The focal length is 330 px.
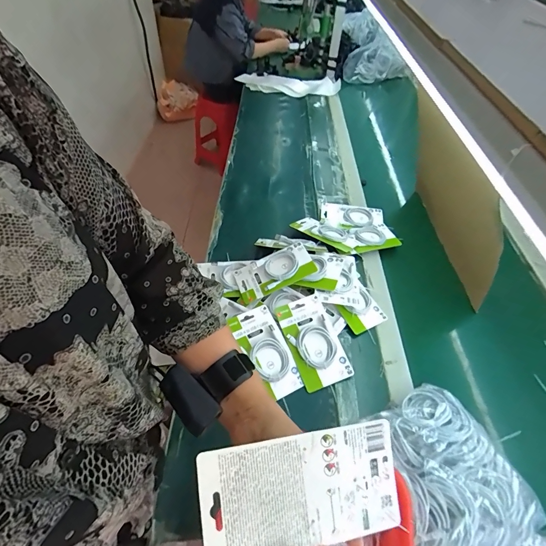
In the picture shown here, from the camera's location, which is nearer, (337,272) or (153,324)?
(153,324)

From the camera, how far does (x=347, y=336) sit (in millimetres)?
703

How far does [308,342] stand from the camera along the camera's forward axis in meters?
0.661

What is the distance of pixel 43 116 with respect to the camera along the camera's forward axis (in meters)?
0.211

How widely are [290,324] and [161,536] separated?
1.306 feet

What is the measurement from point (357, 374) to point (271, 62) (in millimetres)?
1747

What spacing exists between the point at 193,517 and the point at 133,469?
291 millimetres

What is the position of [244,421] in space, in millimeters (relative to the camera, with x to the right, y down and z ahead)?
(-30, 154, 337)

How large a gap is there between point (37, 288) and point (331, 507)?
0.299 m

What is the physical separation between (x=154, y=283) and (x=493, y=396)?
1046mm

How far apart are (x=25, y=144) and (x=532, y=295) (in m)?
1.072

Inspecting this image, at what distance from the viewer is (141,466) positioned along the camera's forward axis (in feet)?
0.956

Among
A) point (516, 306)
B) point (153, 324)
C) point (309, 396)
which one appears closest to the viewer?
point (153, 324)

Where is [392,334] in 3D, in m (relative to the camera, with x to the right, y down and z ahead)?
(0.264, 0.135, 0.719)

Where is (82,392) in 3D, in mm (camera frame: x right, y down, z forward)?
(-133, 83, 227)

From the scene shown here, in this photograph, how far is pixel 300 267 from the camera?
74.4cm

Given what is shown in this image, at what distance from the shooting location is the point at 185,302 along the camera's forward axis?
35.3 cm

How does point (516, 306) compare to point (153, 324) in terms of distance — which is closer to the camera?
point (153, 324)

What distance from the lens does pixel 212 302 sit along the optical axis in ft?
1.215

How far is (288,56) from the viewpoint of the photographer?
5.853 feet

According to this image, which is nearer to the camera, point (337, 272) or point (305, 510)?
point (305, 510)

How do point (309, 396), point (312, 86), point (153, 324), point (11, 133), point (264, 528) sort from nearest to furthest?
point (11, 133) < point (264, 528) < point (153, 324) < point (309, 396) < point (312, 86)

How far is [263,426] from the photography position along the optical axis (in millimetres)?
332
